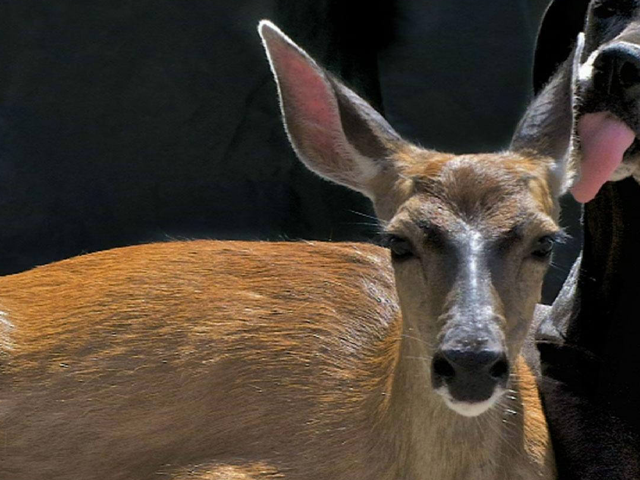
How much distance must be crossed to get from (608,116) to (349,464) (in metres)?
1.08

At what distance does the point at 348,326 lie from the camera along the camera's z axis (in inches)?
285

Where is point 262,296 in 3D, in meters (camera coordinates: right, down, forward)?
(-0.16, 0.15, 7.42)

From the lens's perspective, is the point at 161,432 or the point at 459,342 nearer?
the point at 459,342

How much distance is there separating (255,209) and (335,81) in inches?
183

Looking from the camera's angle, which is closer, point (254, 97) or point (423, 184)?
point (423, 184)

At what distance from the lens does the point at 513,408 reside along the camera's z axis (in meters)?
6.71

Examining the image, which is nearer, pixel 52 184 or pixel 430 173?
pixel 430 173

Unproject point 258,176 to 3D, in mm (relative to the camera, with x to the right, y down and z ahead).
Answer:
(-254, -260, 11269)

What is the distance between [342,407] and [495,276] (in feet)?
3.40

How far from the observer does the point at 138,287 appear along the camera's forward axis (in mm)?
7493

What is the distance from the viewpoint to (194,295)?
24.3 ft

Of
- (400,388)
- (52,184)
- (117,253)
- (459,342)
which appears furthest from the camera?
(52,184)

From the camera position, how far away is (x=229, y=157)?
11.2m

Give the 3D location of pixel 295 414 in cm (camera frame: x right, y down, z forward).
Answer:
(-6, 44, 684)

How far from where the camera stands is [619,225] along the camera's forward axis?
23.8 ft

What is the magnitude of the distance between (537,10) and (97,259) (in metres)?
3.89

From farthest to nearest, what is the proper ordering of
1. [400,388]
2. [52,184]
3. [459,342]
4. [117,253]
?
[52,184]
[117,253]
[400,388]
[459,342]

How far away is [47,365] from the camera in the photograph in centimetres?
722

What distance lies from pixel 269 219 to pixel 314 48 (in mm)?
734

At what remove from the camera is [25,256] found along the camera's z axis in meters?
10.9

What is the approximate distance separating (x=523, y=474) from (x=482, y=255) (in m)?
0.96

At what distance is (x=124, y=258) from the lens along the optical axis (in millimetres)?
7846
